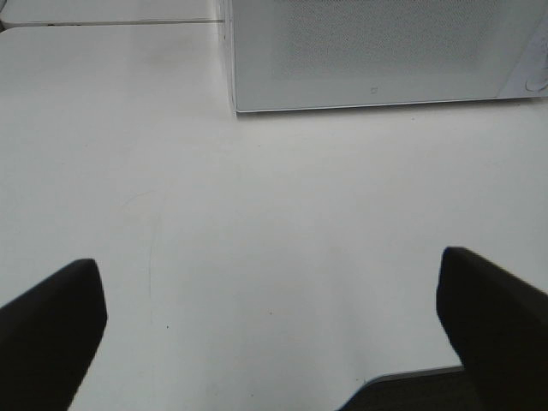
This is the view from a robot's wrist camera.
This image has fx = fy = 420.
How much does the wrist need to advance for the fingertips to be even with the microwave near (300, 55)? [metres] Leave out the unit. 0.409
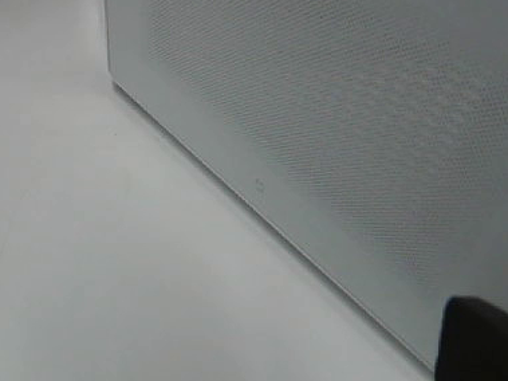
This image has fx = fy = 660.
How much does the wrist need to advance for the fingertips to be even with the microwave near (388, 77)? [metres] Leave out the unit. 0.209
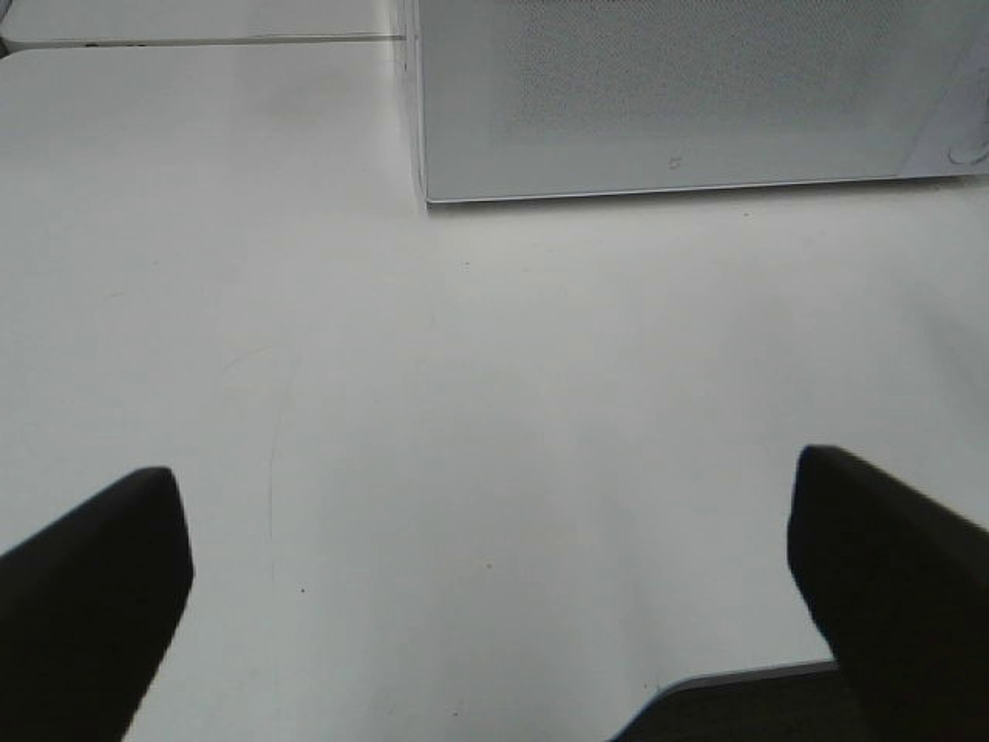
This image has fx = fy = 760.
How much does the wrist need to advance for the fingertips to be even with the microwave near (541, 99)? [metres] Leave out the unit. 0.409
